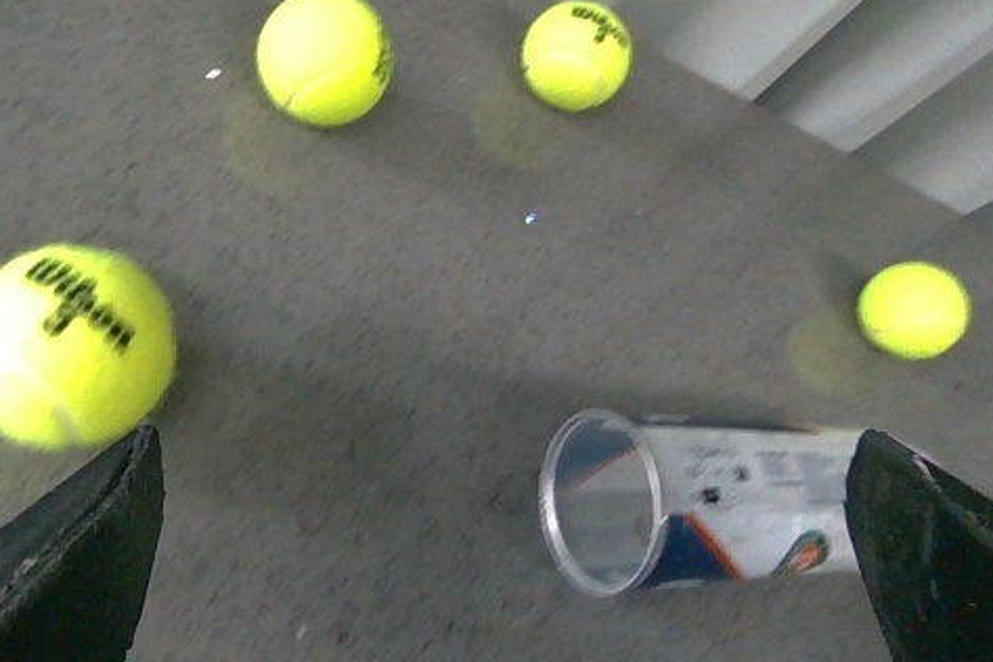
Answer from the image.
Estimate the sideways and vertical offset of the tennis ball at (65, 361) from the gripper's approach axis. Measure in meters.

0.12 m to the left, then 0.08 m down.

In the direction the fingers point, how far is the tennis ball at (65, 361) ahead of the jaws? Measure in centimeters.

13 cm.

